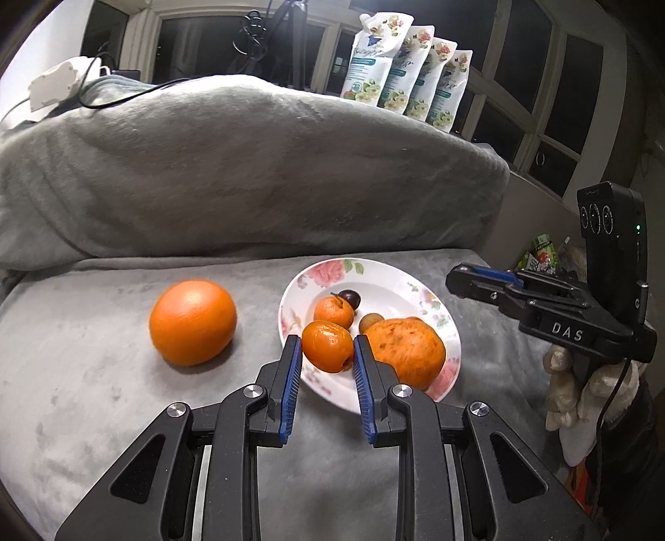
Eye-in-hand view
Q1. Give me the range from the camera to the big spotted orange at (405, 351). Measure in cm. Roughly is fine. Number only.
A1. 17

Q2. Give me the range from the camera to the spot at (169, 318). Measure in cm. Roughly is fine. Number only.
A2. 16

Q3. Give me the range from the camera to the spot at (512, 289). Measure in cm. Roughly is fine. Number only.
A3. 13

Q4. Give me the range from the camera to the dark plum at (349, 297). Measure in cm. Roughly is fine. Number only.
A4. 25

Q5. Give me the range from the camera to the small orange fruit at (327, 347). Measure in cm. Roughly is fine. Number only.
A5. 11

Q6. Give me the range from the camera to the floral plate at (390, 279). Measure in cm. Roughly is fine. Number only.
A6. 29

